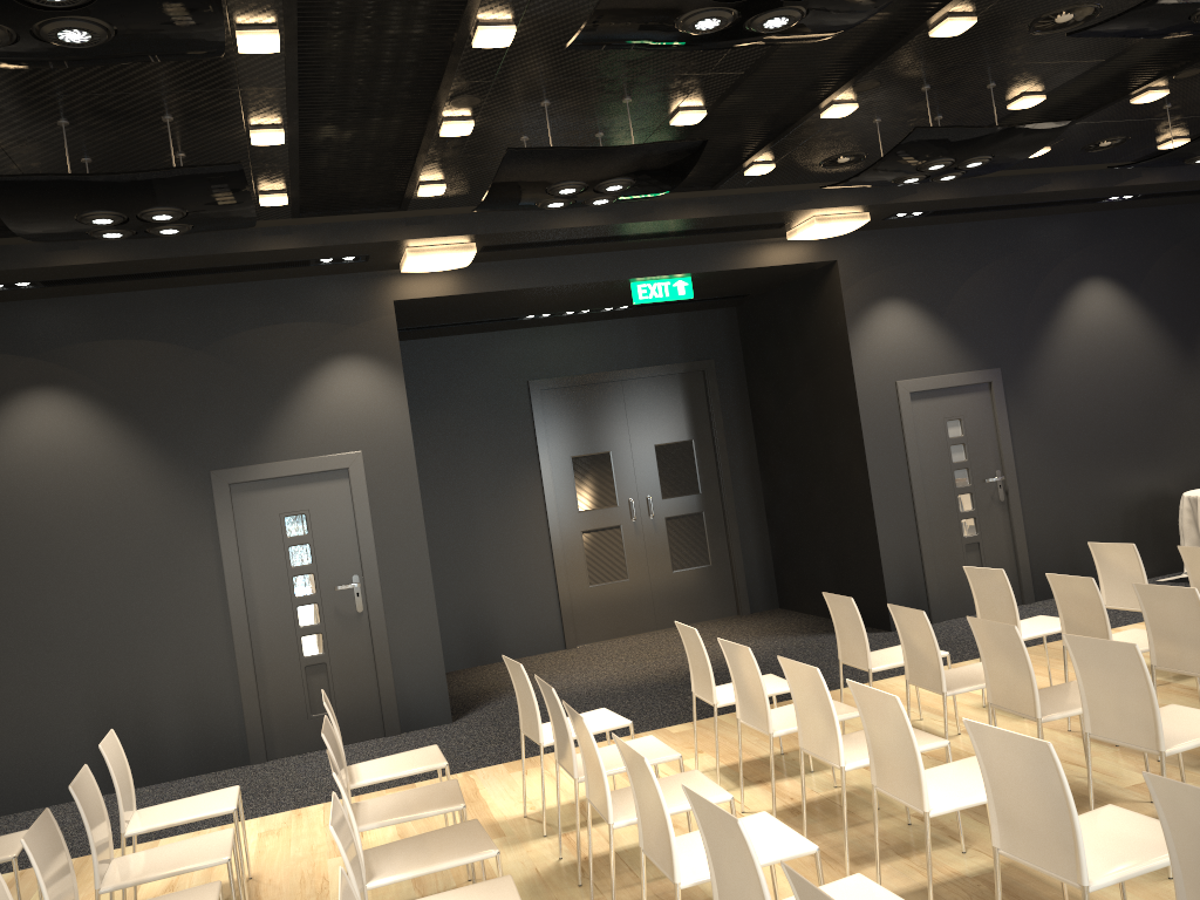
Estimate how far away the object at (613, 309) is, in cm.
1011.3
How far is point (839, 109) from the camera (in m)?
6.03
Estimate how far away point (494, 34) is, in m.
4.34
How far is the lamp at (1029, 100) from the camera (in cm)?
641.2
